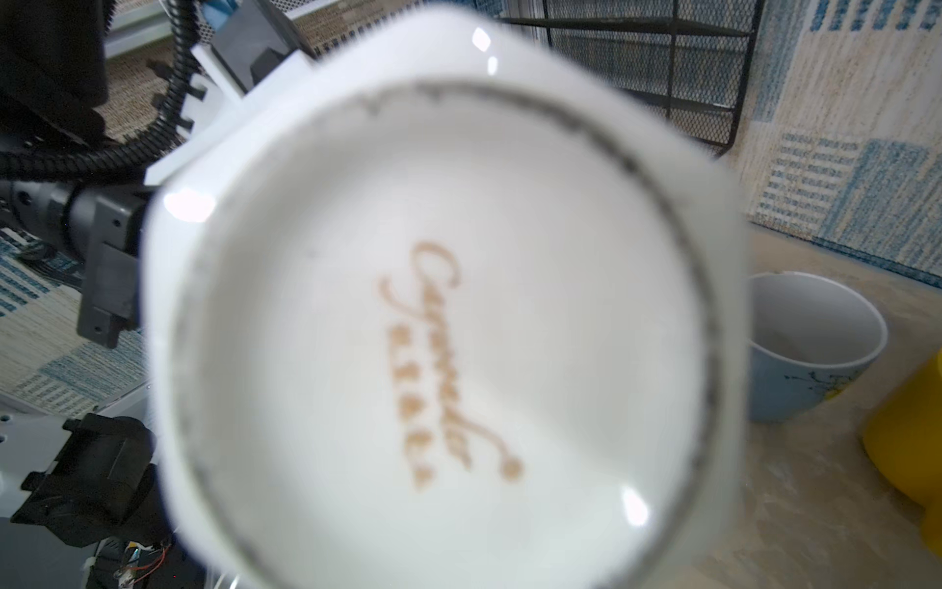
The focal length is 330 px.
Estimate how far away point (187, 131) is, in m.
0.150
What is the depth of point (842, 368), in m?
0.206
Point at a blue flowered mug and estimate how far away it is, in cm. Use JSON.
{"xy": [819, 328], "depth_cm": 25.6}
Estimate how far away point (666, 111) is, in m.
0.468
